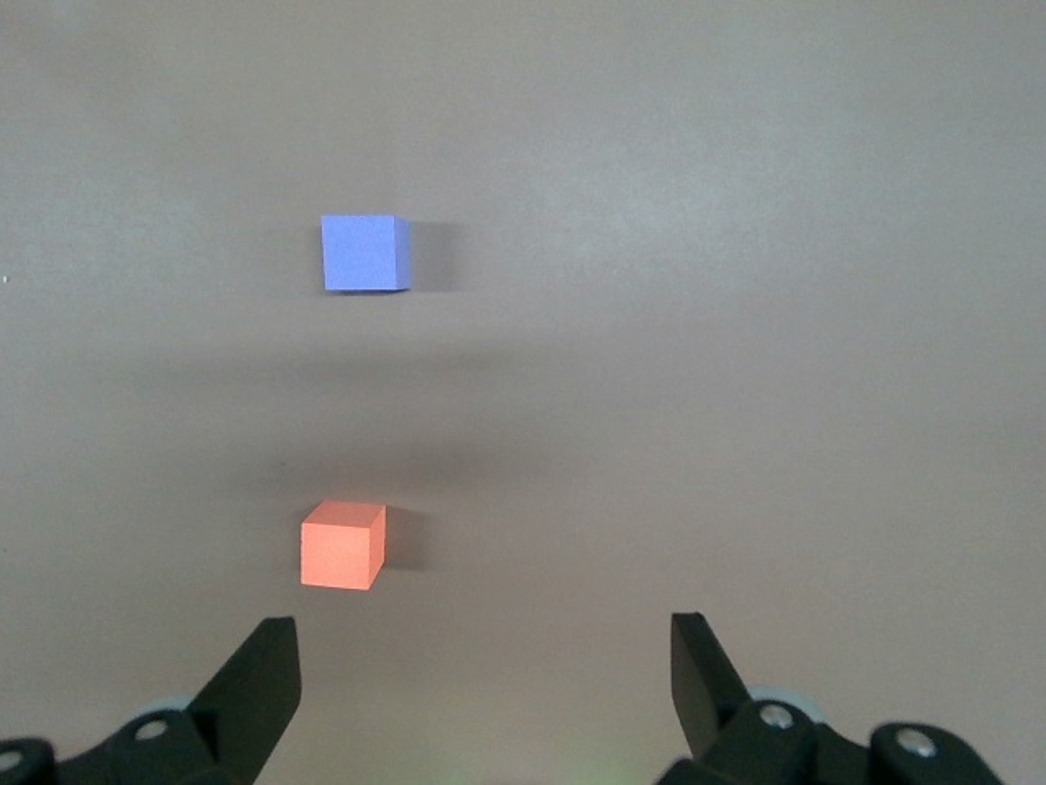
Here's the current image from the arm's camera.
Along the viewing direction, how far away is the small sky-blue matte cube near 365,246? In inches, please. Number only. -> 20.1
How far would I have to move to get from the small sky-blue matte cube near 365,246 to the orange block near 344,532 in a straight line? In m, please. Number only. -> 0.250
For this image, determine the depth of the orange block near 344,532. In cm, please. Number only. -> 56.3
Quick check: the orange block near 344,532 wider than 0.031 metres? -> yes
